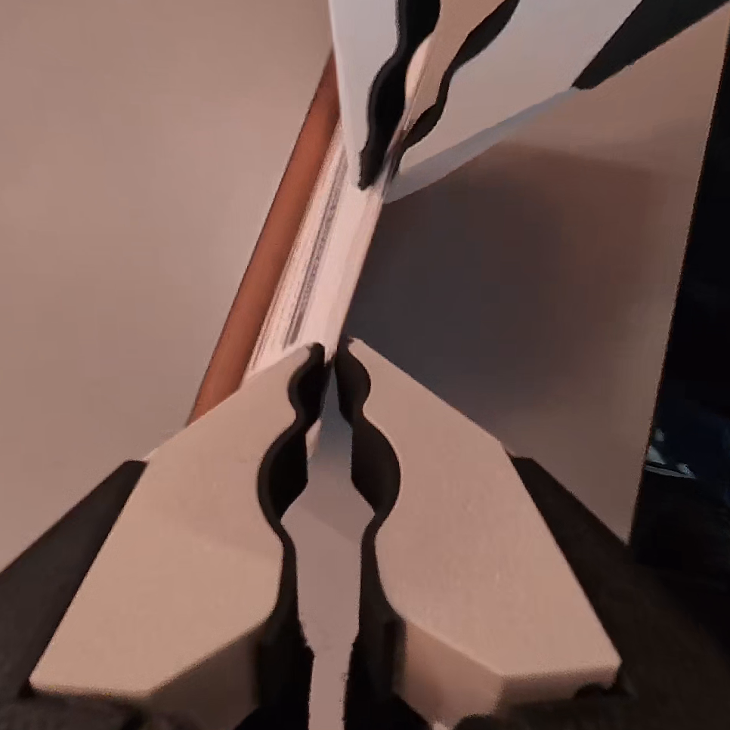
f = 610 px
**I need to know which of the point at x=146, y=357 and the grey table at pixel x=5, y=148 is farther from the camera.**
The grey table at pixel x=5, y=148.

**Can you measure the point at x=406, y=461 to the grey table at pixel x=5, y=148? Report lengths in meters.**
0.422 meters.

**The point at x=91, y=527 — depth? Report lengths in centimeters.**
8.0 centimeters.

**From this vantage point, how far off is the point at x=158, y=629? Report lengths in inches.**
2.6 inches.

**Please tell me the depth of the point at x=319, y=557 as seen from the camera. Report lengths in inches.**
8.6 inches.

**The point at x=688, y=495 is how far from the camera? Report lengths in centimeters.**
78.1 centimeters.

